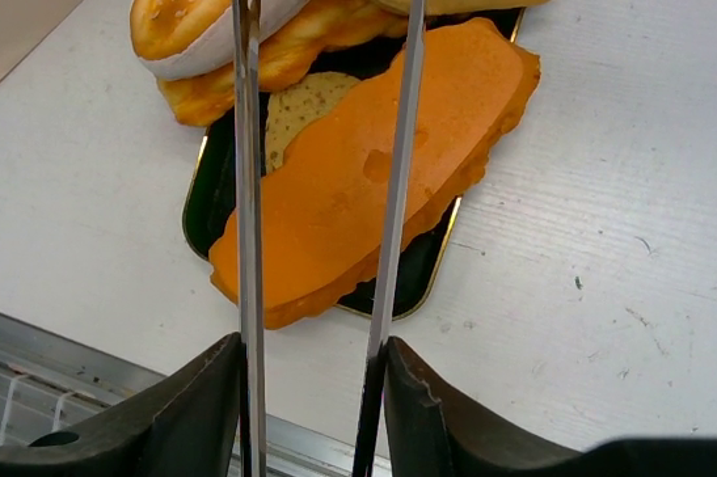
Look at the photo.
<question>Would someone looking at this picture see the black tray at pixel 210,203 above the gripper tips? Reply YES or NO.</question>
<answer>YES</answer>
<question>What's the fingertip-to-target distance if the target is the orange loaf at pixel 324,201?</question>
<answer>6.5 in</answer>
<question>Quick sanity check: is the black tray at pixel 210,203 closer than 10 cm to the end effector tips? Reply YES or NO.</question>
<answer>NO</answer>
